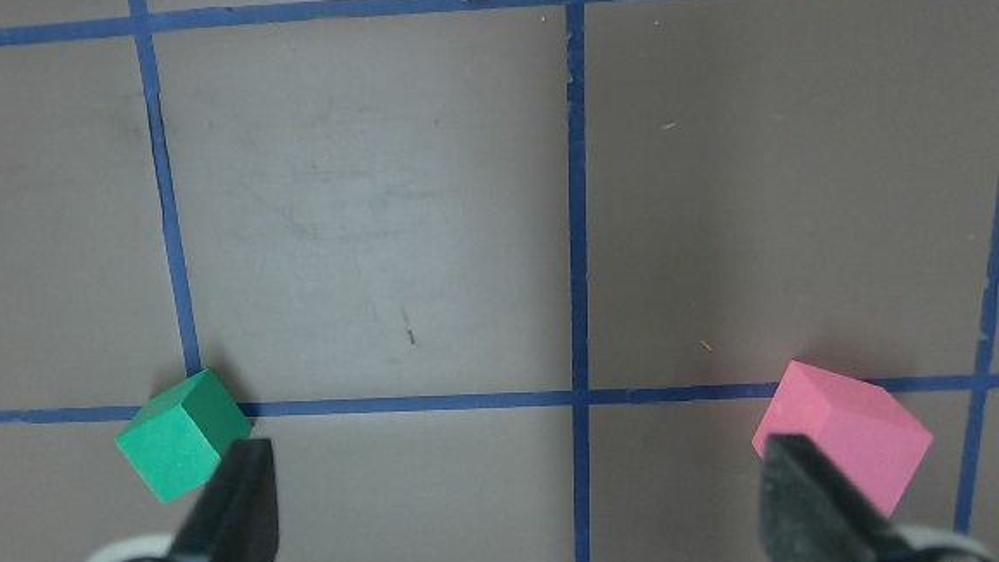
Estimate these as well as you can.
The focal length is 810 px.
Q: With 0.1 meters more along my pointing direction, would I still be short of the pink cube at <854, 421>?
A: Yes.
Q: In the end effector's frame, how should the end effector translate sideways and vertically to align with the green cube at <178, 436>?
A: Left 0.176 meters; down 0.124 meters.
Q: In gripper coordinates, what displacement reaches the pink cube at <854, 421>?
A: Right 0.192 meters; down 0.104 meters; forward 0.257 meters.
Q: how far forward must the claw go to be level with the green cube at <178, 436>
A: About 0.273 meters.
